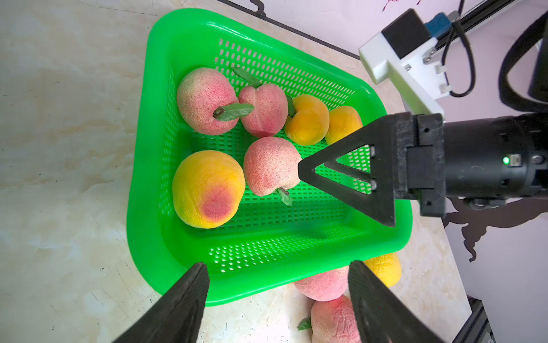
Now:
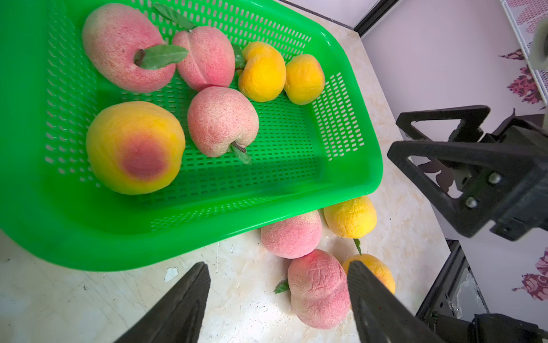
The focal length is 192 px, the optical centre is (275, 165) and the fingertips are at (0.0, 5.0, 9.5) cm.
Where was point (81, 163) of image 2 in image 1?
[169, 201]
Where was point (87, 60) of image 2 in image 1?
[177, 110]
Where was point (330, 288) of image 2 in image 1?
[354, 338]
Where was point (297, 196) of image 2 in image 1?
[331, 247]
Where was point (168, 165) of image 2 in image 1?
[232, 209]
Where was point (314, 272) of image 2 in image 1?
[339, 319]
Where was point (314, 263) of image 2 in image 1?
[339, 310]
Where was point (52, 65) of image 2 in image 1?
[166, 127]
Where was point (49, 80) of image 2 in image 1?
[164, 140]
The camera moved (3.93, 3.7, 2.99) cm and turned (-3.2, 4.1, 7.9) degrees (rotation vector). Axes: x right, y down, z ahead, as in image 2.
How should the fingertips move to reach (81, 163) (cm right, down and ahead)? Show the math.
In image 1: (169, 201)
Lens distortion: small
Corrected for the turn = (169, 201) rotated by (3.2, -4.1, -7.9) degrees = (157, 207)
Shift in x = 157 − 81 = 76 px
Pixels from centre = 157 − 275 = -118 px
Depth = (focal length × move right − pixels from centre × move ahead) / shift = (192 × 3.93 − (-118) × 2.99) / 76 = (754.56 − (-352.82)) / 76 = 1107.38 / 76 = 14.6 cm
Right of the camera = (x − centre x) × depth / focal length = (81 − 275) × 14.6 / 192 = -14.8 cm
Down from the camera = (y − centre y) × depth / focal length = (163 − 165) × 14.6 / 192 = -0.2 cm
From the fingertips = (right, down, depth) − fingertips = (-14.8, -0.2, 14.6) − (0.0, 5.0, 9.5) = (-14.8, -5.2, 5.1) cm
Is that point where the fingertips would close? no
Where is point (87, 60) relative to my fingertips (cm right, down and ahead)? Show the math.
In image 1: (177, 110)
Lens distortion: small
Corrected for the turn = (177, 110) rotated by (3.2, -4.1, -7.9) degrees = (149, 112)
Shift in x = 149 − 87 = 62 px
Pixels from centre = 149 − 275 = -126 px
Depth = (focal length × move right − pixels from centre × move ahead) / shift = (192 × 3.93 − (-126) × 2.99) / 62 = (754.56 − (-376.74)) / 62 = 1131.3 / 62 = 18.2 cm
Right of the camera ≈ -17.9 cm
Down from the camera ≈ -9.3 cm
From the fingertips = (right, down, depth) − fingertips = (-17.9, -9.3, 18.2) − (0.0, 5.0, 9.5) = (-17.9, -14.3, 8.7) cm
Is that point where the fingertips would close? no
